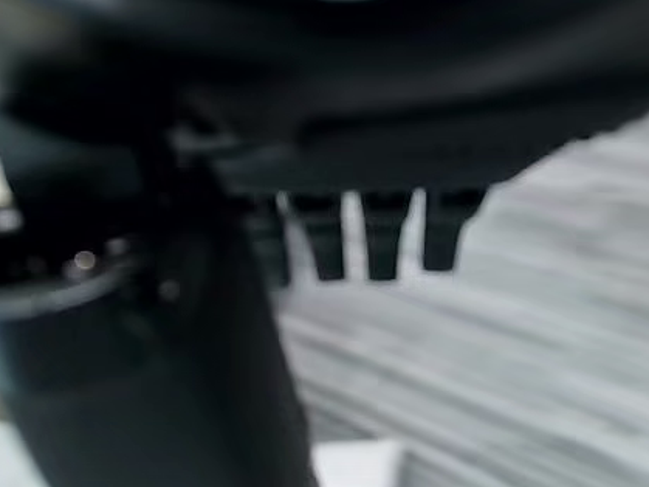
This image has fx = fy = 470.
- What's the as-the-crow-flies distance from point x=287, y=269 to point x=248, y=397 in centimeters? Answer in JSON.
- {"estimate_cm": 6.1}
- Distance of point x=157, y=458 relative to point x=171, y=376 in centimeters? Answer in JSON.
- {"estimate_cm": 1.3}
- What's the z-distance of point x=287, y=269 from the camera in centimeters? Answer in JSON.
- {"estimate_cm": 13.1}
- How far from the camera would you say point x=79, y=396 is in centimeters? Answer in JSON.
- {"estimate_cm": 6.4}
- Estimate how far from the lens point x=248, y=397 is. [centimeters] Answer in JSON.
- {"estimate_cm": 7.3}
